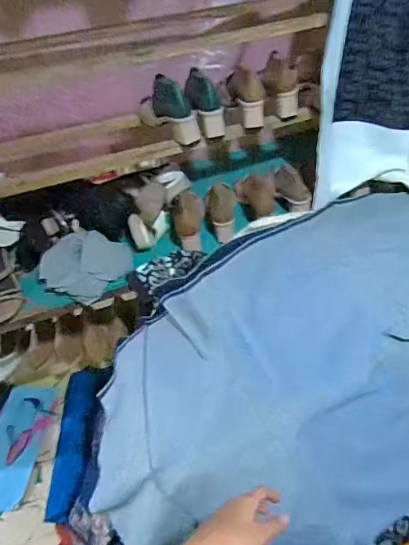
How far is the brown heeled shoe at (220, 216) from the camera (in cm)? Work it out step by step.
Opposite edges: (219, 182), (223, 243)
Actual span across the line of sight ≈ 16.0 cm
Span in pixels = √((223 - 219)² + (243 - 182)²) = 61 px
Focal length ≈ 420 px
Distance = focal length · actual span / span in pixels = 420 · 16.0 / 61 = 110.2 cm
